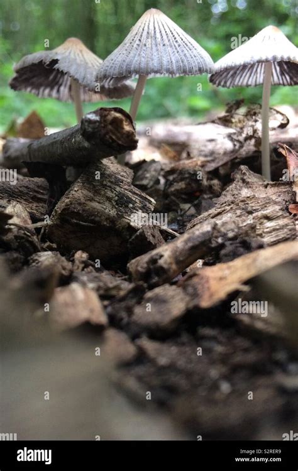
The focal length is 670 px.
**Give me the depth of pixel (130, 215). In centimetres, please.**
13.1 centimeters.

**How far away from the viewer does the mushroom at (67, 75) sit? In centimetres, please.**
18.1 centimeters.

**So how far is the mushroom stem at (265, 121) from the mushroom at (67, 75)? In centimetres, please.**
5.8 centimeters.

**Looking at this photo, what's the depth of the mushroom stem at (265, 121)? In centimetres, please.**
15.5 centimeters.

**quick check: pixel (275, 134) or pixel (165, 299) closer to cam?**
Pixel (165, 299).

**Distance of pixel (108, 324) from camera < 4 centimeters?**
Nope.

